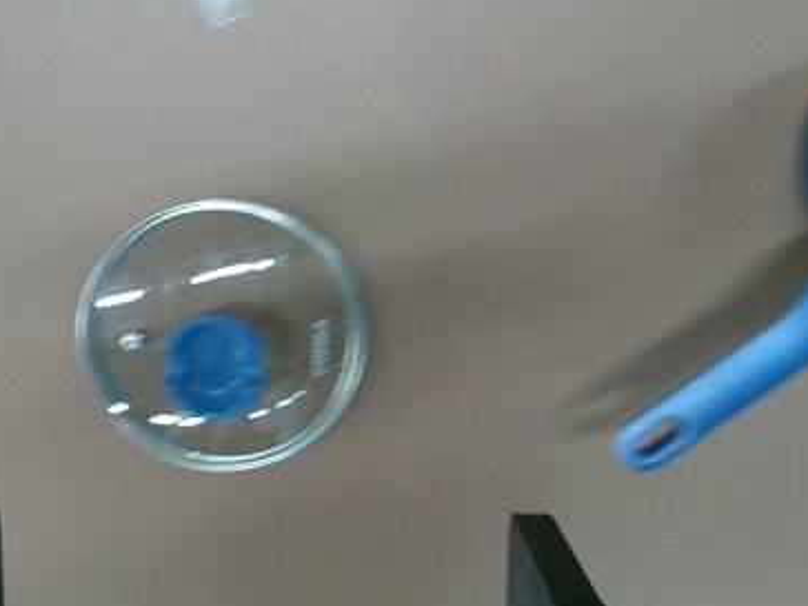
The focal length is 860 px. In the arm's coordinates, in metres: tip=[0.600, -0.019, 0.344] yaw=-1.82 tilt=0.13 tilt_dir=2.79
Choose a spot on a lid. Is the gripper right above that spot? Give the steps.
Lid: at (220, 327)
Where the gripper would land: (303, 183)
Offset right in the picture ≈ -0.046 m
Offset up in the picture ≈ -0.070 m
Picture right, in the arm's axes = (cos(yaw), sin(yaw)) = (cos(-1.82), sin(-1.82)) = (-0.247, -0.969)
Picture up, in the arm's axes = (-sin(yaw), cos(yaw)) = (0.969, -0.247)
Move = offset right * picture right + offset up * picture up = -0.046 * (-0.247, -0.969) + (-0.070) * (0.969, -0.247) = (-0.056, 0.062) m
New position = tip + move = (0.600, -0.019) + (-0.056, 0.062) = (0.544, 0.043) m
Length of the move = sqrt((-0.056)^2 + 0.062^2) = 0.084 m
Lined up (within 0.02 m)? 0.084 >= 0.02, so no
